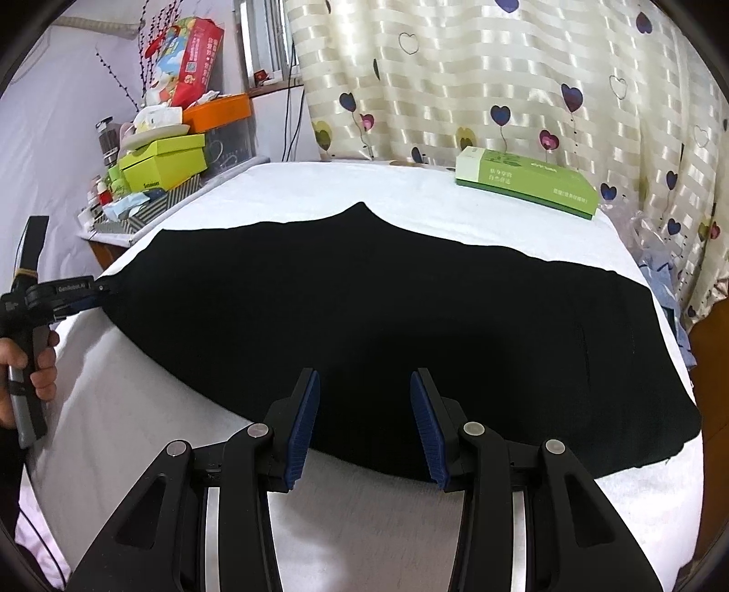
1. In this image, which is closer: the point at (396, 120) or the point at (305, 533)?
The point at (305, 533)
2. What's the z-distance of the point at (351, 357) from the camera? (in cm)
~16.6 centimetres
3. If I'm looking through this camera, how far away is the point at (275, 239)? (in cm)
~27.8 centimetres
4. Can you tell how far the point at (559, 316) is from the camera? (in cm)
~16.1 centimetres
